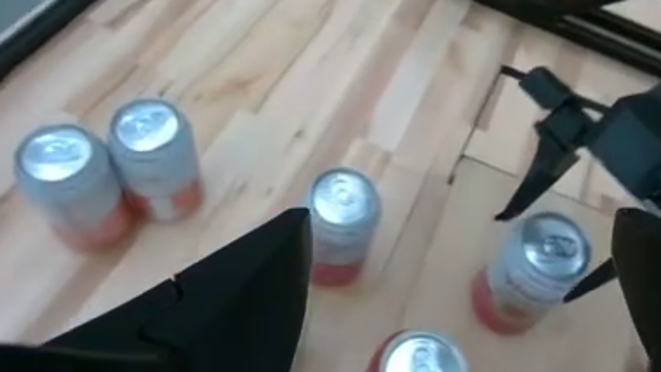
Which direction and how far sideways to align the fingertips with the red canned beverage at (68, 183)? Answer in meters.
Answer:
Should be 0.266 m left.
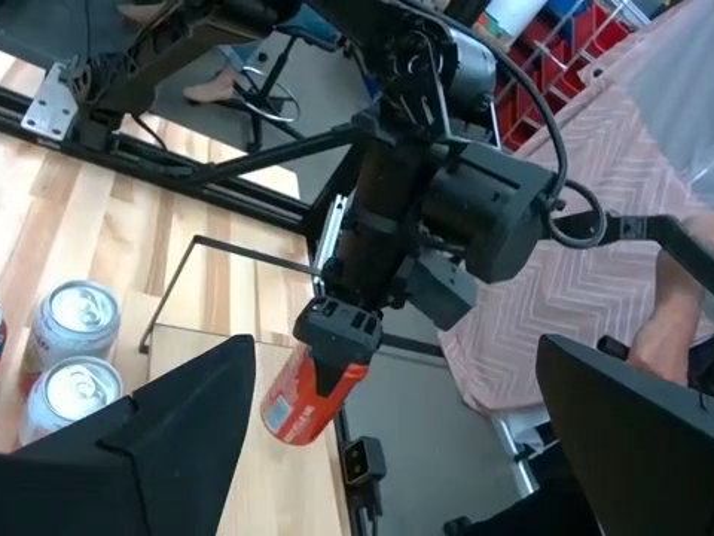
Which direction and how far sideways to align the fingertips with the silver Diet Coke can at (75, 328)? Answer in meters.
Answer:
Should be 0.239 m left.
